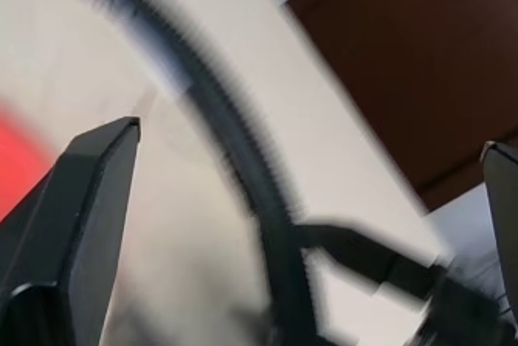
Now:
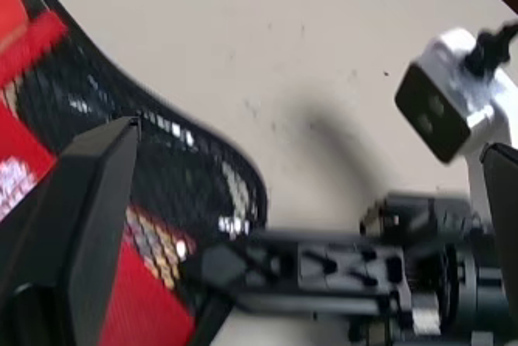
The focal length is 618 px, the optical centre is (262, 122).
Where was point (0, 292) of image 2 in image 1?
on the gripper
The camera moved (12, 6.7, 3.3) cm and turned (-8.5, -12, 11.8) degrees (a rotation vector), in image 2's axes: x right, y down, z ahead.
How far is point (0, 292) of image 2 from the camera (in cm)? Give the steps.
In image 1: it moves with the camera, so can't triangulate
Depth ≈ 7.5 cm
